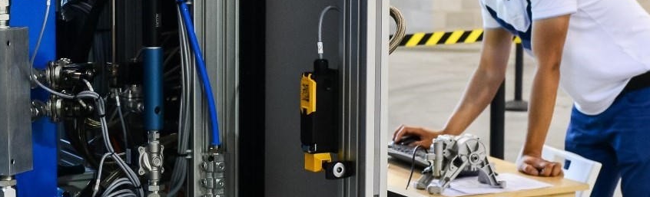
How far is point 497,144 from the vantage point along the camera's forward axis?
4982mm

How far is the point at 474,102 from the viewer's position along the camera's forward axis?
3.40 metres

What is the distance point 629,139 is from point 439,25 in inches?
269

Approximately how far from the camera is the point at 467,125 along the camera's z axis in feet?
10.9

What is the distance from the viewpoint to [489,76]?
3.41m

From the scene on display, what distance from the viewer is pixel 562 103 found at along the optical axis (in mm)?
7923

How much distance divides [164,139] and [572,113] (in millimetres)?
1755

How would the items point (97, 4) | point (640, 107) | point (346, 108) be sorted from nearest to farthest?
point (346, 108) → point (97, 4) → point (640, 107)

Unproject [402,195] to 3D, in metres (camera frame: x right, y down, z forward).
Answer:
(0.14, 0.17, 2.23)

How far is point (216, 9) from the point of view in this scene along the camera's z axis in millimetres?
1867

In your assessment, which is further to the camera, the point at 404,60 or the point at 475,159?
the point at 404,60

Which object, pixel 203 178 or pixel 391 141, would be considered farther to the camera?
pixel 391 141

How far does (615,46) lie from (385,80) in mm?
1766

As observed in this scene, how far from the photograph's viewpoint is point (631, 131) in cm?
328

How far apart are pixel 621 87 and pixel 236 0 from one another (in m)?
1.67

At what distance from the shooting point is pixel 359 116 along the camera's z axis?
5.48ft

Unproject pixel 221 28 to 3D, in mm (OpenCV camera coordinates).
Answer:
(-152, -103, 1874)

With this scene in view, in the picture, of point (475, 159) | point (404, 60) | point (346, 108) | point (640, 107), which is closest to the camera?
point (346, 108)

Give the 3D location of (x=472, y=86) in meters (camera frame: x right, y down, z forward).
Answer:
(0.39, -0.03, 3.41)

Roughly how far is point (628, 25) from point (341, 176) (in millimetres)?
1808

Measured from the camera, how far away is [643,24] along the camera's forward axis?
3.31 metres

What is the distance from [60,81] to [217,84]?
0.23 meters

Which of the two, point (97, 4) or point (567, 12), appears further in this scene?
point (567, 12)
